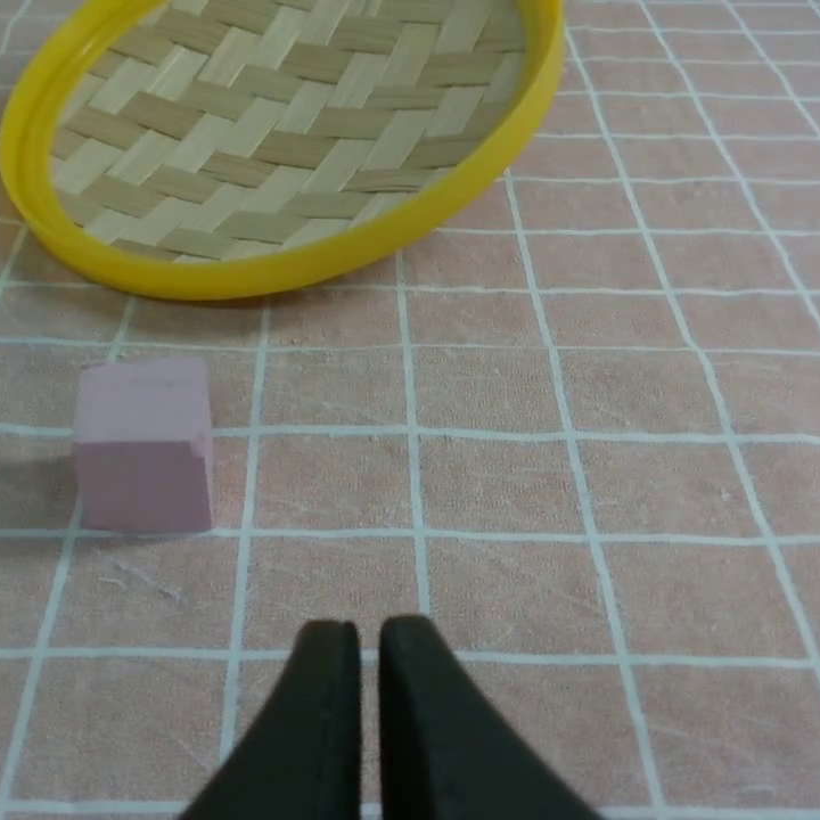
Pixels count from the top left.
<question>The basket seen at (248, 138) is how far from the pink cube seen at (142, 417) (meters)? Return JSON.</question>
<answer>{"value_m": 0.194}</answer>
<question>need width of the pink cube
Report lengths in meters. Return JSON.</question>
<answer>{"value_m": 0.036}</answer>
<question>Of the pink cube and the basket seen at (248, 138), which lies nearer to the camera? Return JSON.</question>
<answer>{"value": "pink cube"}</answer>
